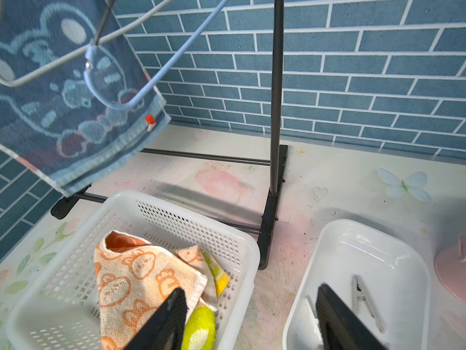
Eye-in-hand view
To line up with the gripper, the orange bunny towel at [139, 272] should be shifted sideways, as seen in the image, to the right.
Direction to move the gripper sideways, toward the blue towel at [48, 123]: left.
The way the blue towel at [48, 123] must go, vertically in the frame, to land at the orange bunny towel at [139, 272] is down.
